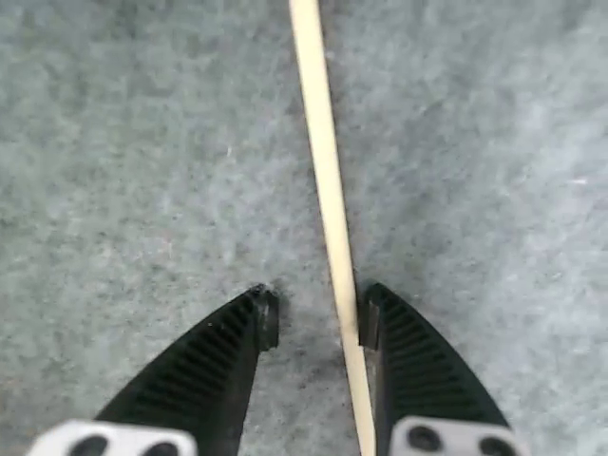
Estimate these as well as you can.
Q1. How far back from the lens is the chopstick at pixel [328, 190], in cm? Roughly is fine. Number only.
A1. 11

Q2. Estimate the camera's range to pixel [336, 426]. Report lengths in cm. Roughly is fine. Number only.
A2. 14

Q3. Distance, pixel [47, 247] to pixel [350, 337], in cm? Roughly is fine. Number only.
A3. 9

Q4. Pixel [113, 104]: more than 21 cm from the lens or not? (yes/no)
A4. no

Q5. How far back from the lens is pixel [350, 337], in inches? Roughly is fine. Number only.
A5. 5

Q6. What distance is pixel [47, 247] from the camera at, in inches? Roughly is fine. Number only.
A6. 4

